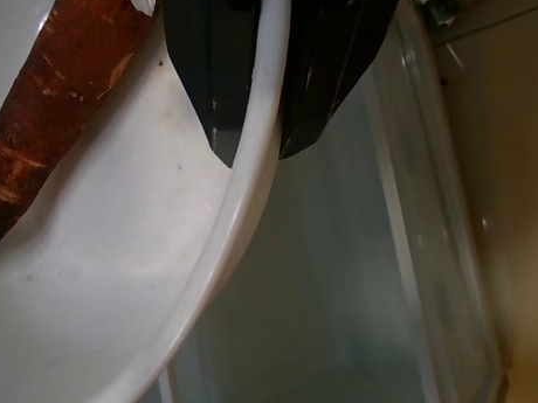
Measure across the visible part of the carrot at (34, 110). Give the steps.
Real span ≈ 2.1 cm
Edges: (7, 96), (80, 134)
Span in pixels = √((80 − 7)² + (134 − 96)²) = 82 px
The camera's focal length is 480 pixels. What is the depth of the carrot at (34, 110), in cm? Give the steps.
Distance from the camera = focal length × real span ÷ span in pixels = 480 × 2.1 ÷ 82 = 12.3 cm
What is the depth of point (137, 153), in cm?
13.3
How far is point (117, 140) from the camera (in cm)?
13.7
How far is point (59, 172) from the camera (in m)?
0.15
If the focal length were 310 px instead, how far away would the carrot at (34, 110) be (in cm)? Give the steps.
Distance from the camera = focal length × real span ÷ span in pixels = 310 × 2.1 ÷ 82 = 7.9 cm
